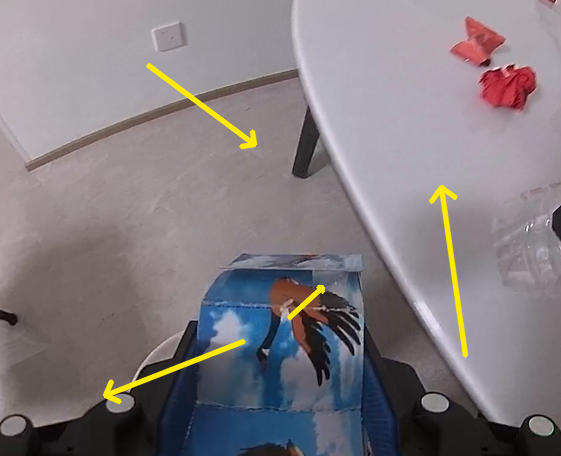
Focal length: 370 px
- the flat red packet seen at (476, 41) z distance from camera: 34.5 centimetres.
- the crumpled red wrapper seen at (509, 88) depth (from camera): 29.5 centimetres.
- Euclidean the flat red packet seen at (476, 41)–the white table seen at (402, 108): 16.5 centimetres.
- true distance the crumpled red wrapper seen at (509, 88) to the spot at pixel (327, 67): 18.4 centimetres.
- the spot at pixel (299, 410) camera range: 9.1 centimetres.
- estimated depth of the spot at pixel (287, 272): 11.5 centimetres.
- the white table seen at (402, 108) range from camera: 30.8 centimetres.
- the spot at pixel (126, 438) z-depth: 6.5 centimetres.
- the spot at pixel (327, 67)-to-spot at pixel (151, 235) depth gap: 72.6 centimetres.
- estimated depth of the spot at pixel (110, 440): 6.0 centimetres.
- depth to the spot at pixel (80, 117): 109.8 centimetres.
